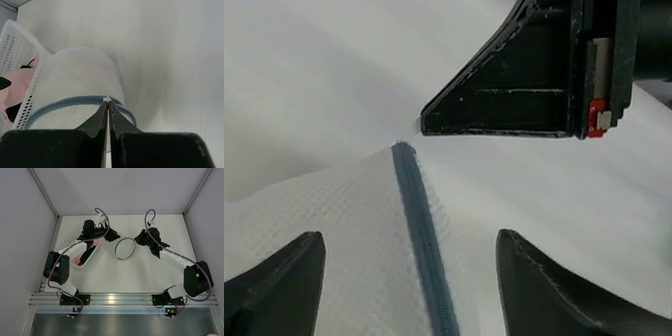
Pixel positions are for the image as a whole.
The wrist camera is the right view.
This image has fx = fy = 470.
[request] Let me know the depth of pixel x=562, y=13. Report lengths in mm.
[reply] Roughly 232 mm.
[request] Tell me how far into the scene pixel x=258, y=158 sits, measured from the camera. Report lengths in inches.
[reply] It's about 14.3 in away.
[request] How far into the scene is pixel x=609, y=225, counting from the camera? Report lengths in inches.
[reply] I'd estimate 20.8 in.
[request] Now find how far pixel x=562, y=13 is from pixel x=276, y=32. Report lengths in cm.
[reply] About 30.8 cm, straight-line.
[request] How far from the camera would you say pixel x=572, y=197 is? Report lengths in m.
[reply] Maybe 0.521 m.
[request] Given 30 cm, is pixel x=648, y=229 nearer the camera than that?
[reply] No.
